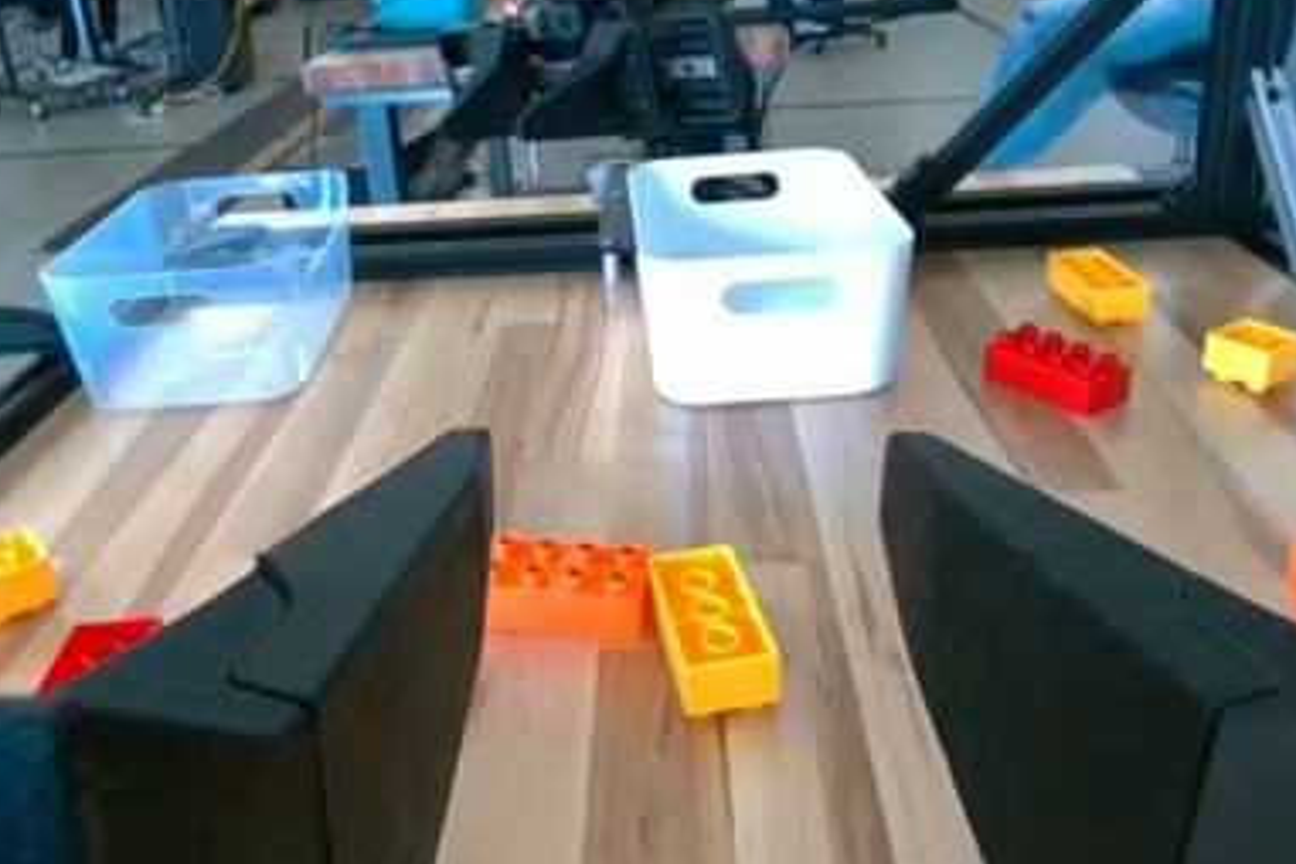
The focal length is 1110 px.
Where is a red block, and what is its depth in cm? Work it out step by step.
Position in the image: (1049, 365)
Edges: (987, 346), (1126, 393)
Size in the image = sqrt((1126 - 987)^2 + (393 - 346)^2) = 147 px
True size ≈ 6.9 cm
Depth = focal length * true size / size in the image = 1110 * 6.9 / 147 = 52.1 cm
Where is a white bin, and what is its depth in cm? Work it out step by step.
Position in the image: (770, 273)
Edges: (641, 287), (909, 265)
Size in the image = sqrt((909 - 641)^2 + (287 - 265)^2) = 269 px
True size ≈ 13.1 cm
Depth = focal length * true size / size in the image = 1110 * 13.1 / 269 = 54.1 cm
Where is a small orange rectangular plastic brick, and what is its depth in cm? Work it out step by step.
Position in the image: (573, 586)
Edges: (564, 634), (573, 542)
Size in the image = sqrt((573 - 564)^2 + (634 - 542)^2) = 92 px
True size ≈ 3.4 cm
Depth = focal length * true size / size in the image = 1110 * 3.4 / 92 = 41.0 cm
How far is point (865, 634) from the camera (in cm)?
39.7
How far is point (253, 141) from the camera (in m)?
3.95
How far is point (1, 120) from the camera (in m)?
4.99
